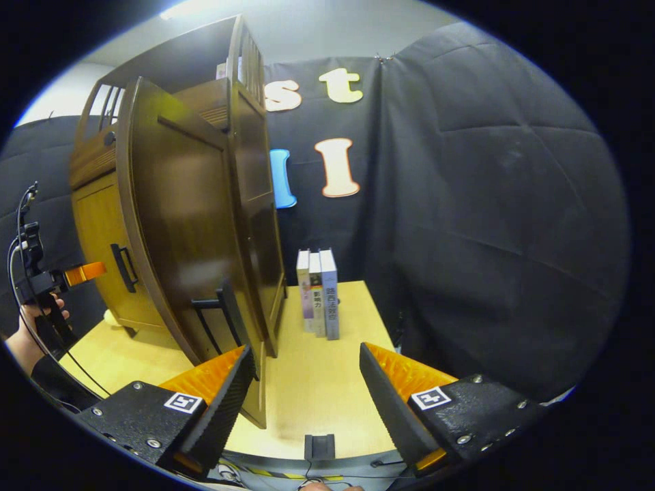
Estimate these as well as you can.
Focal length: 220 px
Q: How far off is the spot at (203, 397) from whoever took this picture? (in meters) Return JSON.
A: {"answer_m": 0.065}
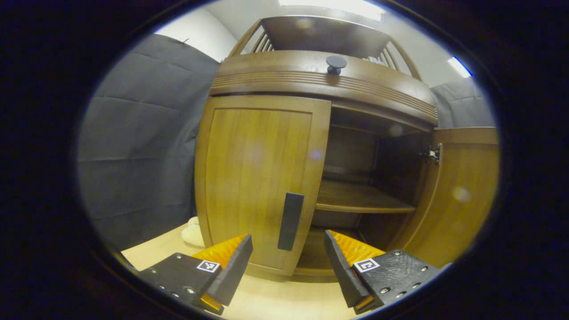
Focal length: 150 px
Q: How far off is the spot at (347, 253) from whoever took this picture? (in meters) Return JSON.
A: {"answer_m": 0.081}
